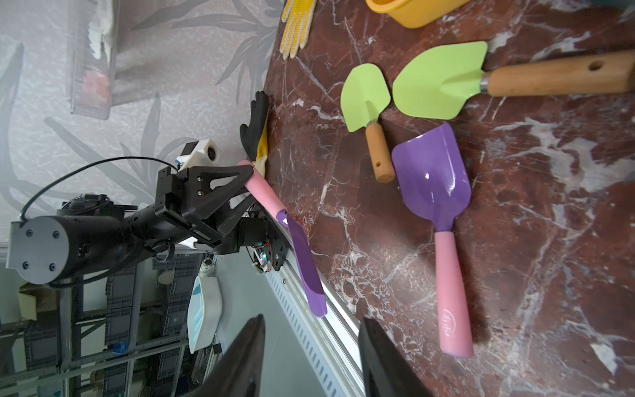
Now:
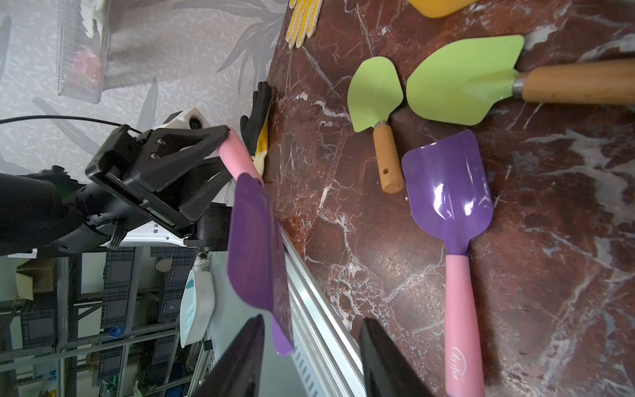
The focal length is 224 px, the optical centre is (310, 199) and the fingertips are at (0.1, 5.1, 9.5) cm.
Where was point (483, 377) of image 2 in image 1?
[471, 333]
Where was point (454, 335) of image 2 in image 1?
[444, 300]
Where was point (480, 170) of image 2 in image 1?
[458, 158]
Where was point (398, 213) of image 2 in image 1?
[391, 201]
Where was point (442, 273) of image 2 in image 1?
[433, 250]
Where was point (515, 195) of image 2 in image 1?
[489, 176]
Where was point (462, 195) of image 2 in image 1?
[444, 180]
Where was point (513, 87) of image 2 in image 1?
[480, 85]
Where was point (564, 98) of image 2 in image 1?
[520, 92]
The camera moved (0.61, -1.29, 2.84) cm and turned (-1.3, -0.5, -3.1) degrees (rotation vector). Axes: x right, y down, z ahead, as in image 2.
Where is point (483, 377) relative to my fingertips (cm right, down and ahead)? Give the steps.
In image 1: (471, 333)
Lens distortion: small
With the camera's turn undone = (471, 333) rotated by (1.3, 0.5, 3.1) degrees = (464, 335)
Shift in y = 335 - 377 = -42 px
Pixels from centre = 335 - 199 = 136 px
Depth = (focal length * move down - pixels from centre * move ahead) / shift = (224 * (-1.29) - 136 * 2.84) / (-42) = (-288.96 - 386.24) / (-42) = -675.2 / (-42) = 16.1 cm
Right of the camera ~ 12.5 cm
Down from the camera ~ 12.0 cm
From the fingertips = (right, down, depth) - fingertips = (12.5, 12.0, 16.1) - (0.1, 5.1, 9.5) = (12.4, 6.9, 6.6) cm
Would closing now pinch that exact spot? no
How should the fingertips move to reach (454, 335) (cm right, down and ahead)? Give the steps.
In image 1: (444, 300)
Lens distortion: small
With the camera's turn undone = (444, 300) rotated by (1.3, 0.5, 3.1) degrees = (440, 302)
Shift in y = 302 - 335 = -33 px
Pixels from centre = 302 - 199 = 103 px
Depth = (focal length * move down - pixels from centre * move ahead) / shift = (224 * (-1.29) - 103 * 2.84) / (-33) = (-288.96 - 292.52) / (-33) = -581.48 / (-33) = 17.6 cm
Right of the camera ~ 11.4 cm
Down from the camera ~ 10.0 cm
From the fingertips = (right, down, depth) - fingertips = (11.4, 10.0, 17.6) - (0.1, 5.1, 9.5) = (11.3, 4.9, 8.1) cm
Would closing now pinch that exact spot? no
